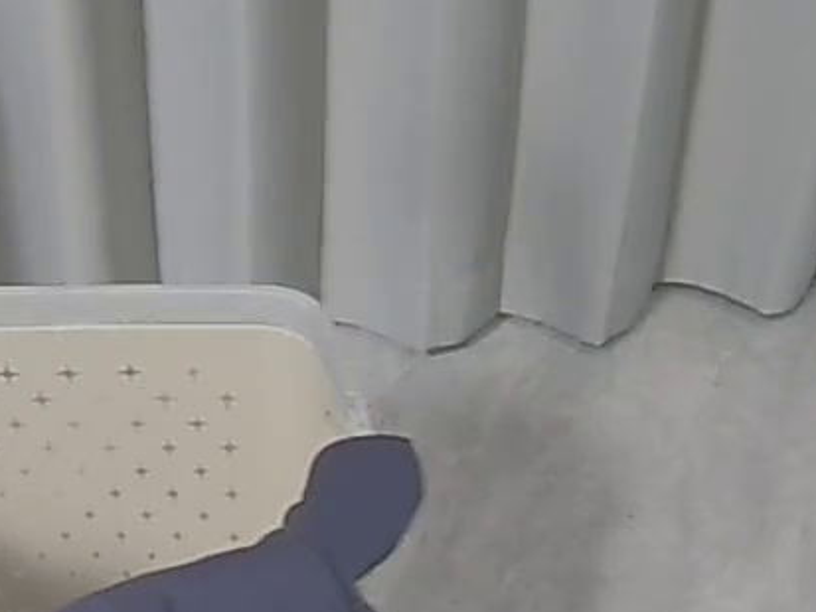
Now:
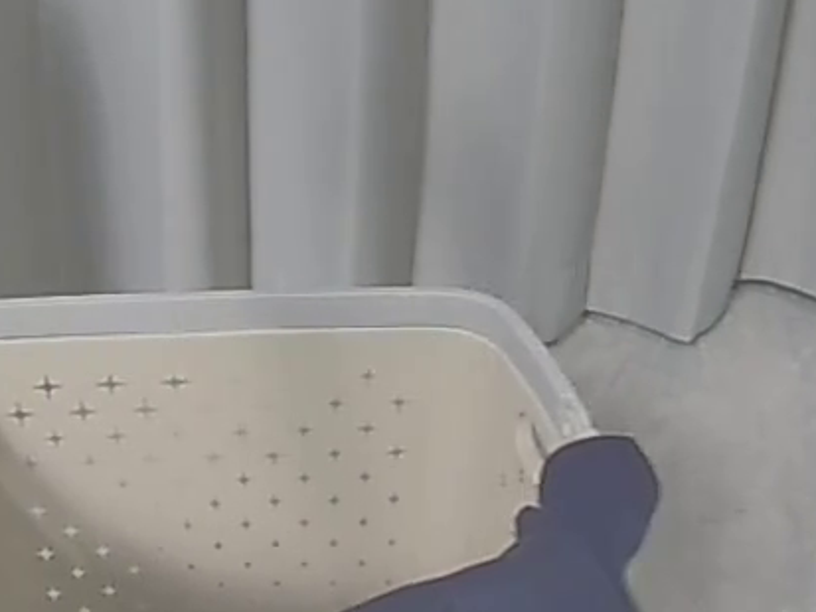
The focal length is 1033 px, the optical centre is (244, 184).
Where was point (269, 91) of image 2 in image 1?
[168, 92]
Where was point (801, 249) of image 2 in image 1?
[721, 253]
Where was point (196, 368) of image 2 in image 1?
[28, 360]
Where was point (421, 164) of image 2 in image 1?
[324, 165]
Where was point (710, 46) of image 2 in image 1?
[612, 46]
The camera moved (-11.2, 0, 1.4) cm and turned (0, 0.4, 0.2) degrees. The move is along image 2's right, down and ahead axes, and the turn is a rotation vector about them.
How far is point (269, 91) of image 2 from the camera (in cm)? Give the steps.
Same point in image 1: (168, 92)
Lens distortion: small
Without the rotation = (168, 92) rotated by (0, -0.4, -0.2) degrees = (160, 92)
Shift in x = 160 − 269 = -109 px
Pixels from centre = 160 − 244 = -84 px
Depth = (focal length × move right − pixels from centre × move ahead) ÷ shift = (1033 × (-11.2) − (-84) × 1.4) ÷ (-109) = (-11569.6 − (-117.6)) ÷ (-109) = -11452 ÷ (-109) = 105.1 cm
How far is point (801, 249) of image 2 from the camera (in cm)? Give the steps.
Same point in image 1: (721, 253)
Lens distortion: too large to triangulate
Depth ≈ 117.2 cm
